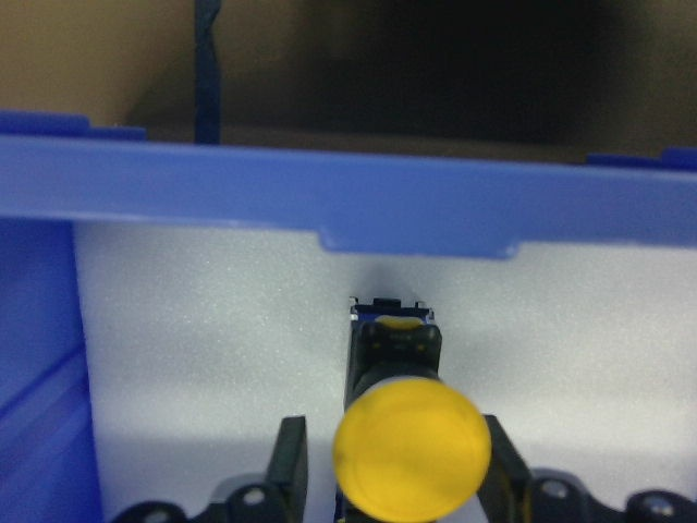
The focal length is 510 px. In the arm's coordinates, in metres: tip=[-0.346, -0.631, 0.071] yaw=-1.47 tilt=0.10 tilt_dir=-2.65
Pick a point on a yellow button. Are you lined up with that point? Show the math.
Yellow button: at (412, 451)
Going straight down, the gripper lands at: (388, 444)
Gap right in the image ≈ 0.003 m
Gap up in the image ≈ 0.018 m
Image right, in the arm's axes = (cos(yaw), sin(yaw)) = (cos(-1.47), sin(-1.47)) = (0.101, -0.995)
Image up, in the arm's axes = (-sin(yaw), cos(yaw)) = (0.995, 0.101)
Move = gap right × image right + gap up × image up = 0.003 × (0.101, -0.995) + 0.018 × (0.995, 0.101) = (0.018, -0.001) m
New position = tip + move = (-0.346, -0.631) + (0.018, -0.001) = (-0.328, -0.632) m
Length of the move = √(0.018² + (-0.001)²) = 0.018 m
Lined up (within 0.02 m)? 0.018 < 0.02, so yes
